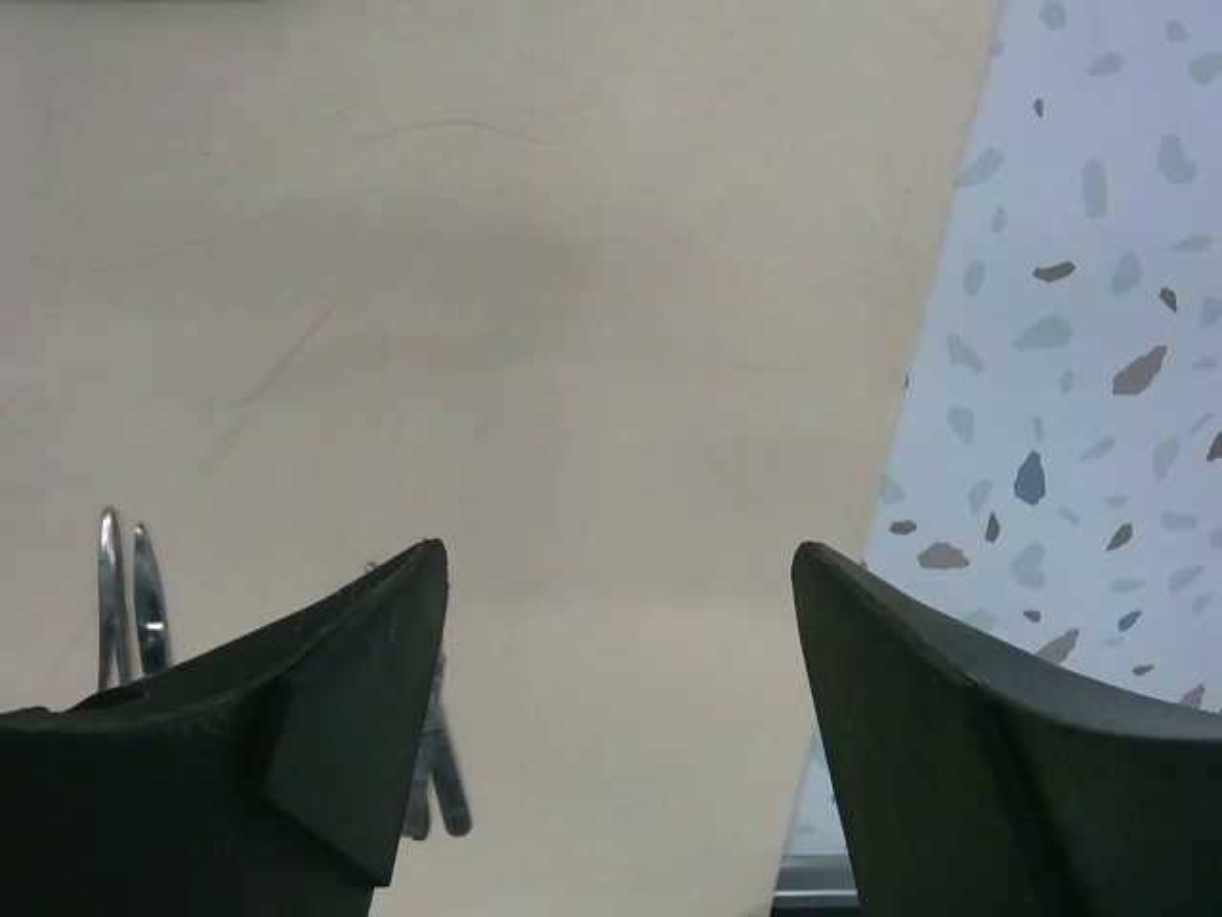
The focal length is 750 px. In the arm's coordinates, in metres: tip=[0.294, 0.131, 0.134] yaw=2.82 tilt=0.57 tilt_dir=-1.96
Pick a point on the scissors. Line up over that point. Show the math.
Scissors: at (146, 574)
Going straight down, the gripper lands at: (608, 418)
Gap right in the image ≈ -0.170 m
Gap up in the image ≈ -0.058 m
Image right, in the arm's axes = (cos(yaw), sin(yaw)) = (cos(2.82), sin(2.82)) = (-0.949, 0.316)
Image up, in the arm's axes = (-sin(yaw), cos(yaw)) = (-0.316, -0.949)
Move = gap right · image right + gap up · image up = -0.170 · (-0.949, 0.316) + (-0.058) · (-0.316, -0.949) = (0.180, 0.001) m
New position = tip + move = (0.294, 0.131) + (0.180, 0.001) = (0.474, 0.132) m
Distance to move = √(0.180² + 0.001²) = 0.180 m
Already lined up (within 0.02 m)? 0.180 ≥ 0.02, so no
